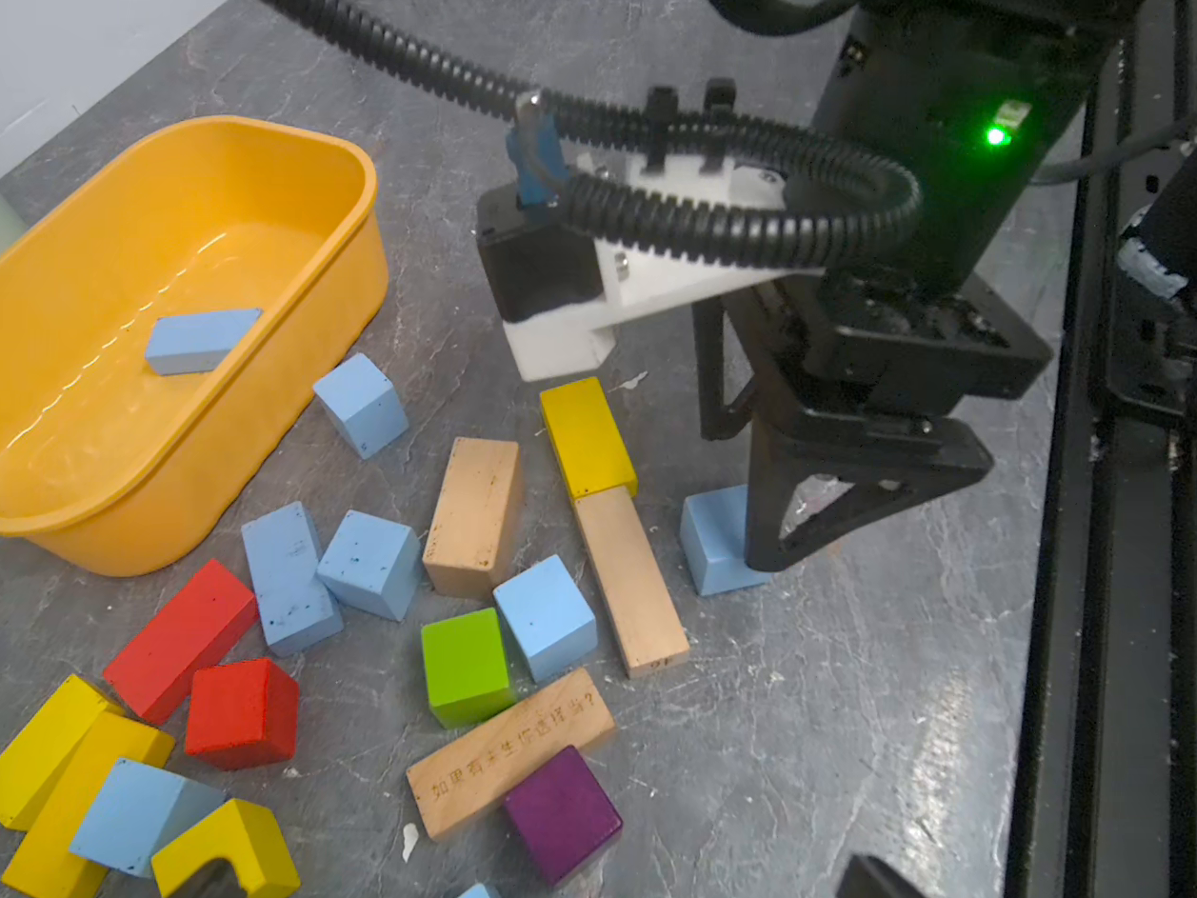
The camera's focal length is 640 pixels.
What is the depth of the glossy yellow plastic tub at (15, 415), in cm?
33.1
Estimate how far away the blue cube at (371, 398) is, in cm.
29.3
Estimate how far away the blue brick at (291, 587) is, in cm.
28.5
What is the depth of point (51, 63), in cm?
52.7
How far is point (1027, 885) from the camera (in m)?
0.209
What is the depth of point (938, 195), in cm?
15.6
